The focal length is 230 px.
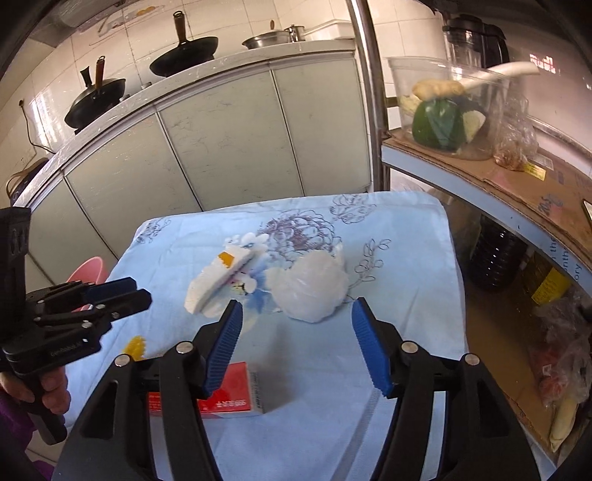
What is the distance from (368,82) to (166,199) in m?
0.680

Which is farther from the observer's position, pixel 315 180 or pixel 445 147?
pixel 315 180

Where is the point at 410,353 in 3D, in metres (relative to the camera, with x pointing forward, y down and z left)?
(0.069, 0.039, -0.041)

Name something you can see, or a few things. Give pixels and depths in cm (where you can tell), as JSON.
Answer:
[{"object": "metal rack", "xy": [481, 192], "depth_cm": 23.2}, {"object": "yellow foam net", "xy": [136, 348]}, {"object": "red box", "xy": [226, 396], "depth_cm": 13.3}, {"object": "light blue flowered cloth", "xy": [407, 259], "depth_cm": 20.7}, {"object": "pink basin", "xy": [87, 272]}, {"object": "crumpled white plastic wad", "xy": [315, 289], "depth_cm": 16.3}]

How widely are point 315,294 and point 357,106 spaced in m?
0.930

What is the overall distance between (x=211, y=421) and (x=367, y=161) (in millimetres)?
1101

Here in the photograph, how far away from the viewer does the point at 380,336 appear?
3.26 inches

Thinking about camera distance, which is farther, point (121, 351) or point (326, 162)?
point (326, 162)

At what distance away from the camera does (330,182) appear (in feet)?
3.168

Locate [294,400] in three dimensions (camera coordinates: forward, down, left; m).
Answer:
(0.143, 0.117, 0.002)

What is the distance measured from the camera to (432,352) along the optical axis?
137 mm

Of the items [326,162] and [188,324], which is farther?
[326,162]

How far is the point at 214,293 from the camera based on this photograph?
0.241m

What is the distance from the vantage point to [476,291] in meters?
0.494

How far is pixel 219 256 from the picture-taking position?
0.836ft

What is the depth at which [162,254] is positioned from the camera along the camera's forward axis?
316mm

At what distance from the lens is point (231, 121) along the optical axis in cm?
63.9

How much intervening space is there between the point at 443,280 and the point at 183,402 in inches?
8.21
